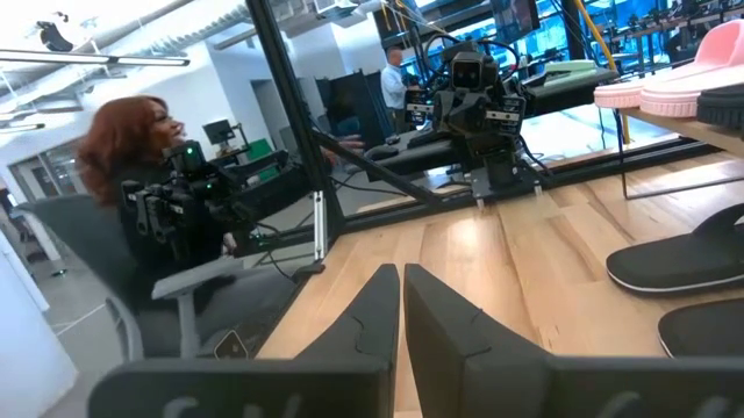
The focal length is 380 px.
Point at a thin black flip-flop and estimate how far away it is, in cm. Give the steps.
Position in the image: (719, 100)
Edge pixels: (720, 88), (720, 125)
Span in the image = 125 - 88 = 37 px
Physical span ≈ 3.1 cm
Depth = focal length * physical span / span in the image = 380 * 3.1 / 37 = 31.8 cm
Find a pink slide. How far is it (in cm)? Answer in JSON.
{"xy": [719, 56], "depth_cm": 45.0}
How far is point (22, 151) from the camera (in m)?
4.278
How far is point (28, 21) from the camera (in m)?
3.552
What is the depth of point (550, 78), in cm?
93.9
